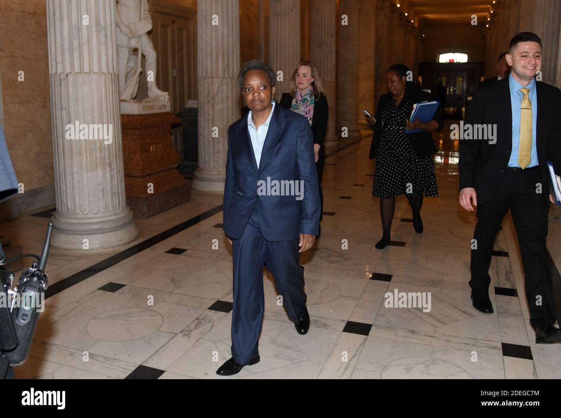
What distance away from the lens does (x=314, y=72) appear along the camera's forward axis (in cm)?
531

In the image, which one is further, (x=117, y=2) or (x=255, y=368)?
(x=117, y=2)

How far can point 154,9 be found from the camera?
439 inches

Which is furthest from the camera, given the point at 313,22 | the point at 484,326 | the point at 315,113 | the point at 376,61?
the point at 376,61

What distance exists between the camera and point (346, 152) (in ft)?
45.7

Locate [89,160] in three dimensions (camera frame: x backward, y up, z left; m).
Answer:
(-5.77, 0.48, 1.90)

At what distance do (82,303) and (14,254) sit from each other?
1.43m

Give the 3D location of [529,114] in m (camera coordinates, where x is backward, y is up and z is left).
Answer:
(-3.70, 0.60, -1.58)

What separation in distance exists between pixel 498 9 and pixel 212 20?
1820cm

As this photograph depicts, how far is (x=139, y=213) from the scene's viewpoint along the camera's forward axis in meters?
7.37

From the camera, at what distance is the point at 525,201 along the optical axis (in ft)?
12.3

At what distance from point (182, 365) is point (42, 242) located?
3.35 m

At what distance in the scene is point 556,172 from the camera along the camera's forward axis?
147 inches

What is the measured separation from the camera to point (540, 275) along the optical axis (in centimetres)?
373

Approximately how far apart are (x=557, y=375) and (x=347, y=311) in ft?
4.96

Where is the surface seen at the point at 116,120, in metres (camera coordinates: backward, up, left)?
(-5.98, 0.91, 1.68)

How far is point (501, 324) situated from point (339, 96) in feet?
47.2

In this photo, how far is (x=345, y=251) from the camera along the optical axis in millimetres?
5969

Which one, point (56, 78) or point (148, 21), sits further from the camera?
point (148, 21)

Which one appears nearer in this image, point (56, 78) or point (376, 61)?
point (56, 78)

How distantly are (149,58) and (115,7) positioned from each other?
0.79m

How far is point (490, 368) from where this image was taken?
349 centimetres
